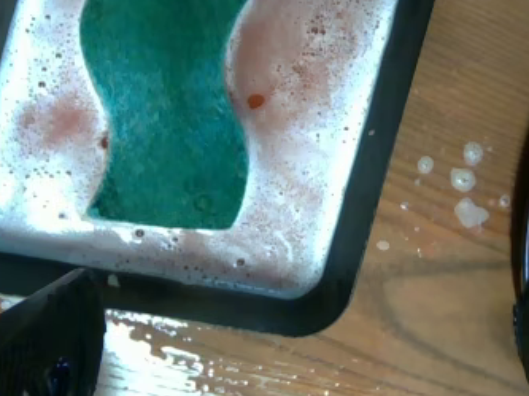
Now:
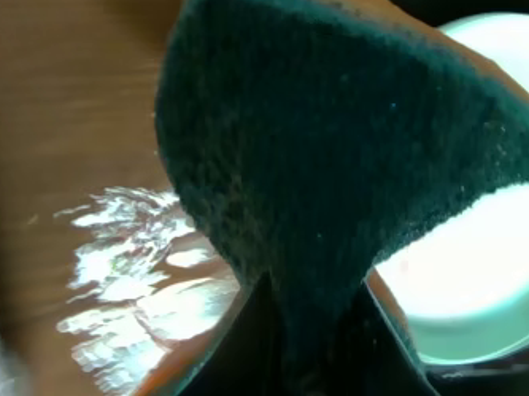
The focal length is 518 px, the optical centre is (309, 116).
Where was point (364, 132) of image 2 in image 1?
moved
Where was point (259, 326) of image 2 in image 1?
on the gripper
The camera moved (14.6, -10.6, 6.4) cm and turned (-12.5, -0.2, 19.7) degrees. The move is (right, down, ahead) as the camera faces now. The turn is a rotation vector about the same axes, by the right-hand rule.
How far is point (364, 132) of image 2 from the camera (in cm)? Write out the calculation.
Match in image 1: it moved, so can't triangulate
Depth ≈ 9.8 cm
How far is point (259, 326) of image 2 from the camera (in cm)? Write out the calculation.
Match in image 1: it moves with the camera, so can't triangulate
Depth ≈ 7.1 cm
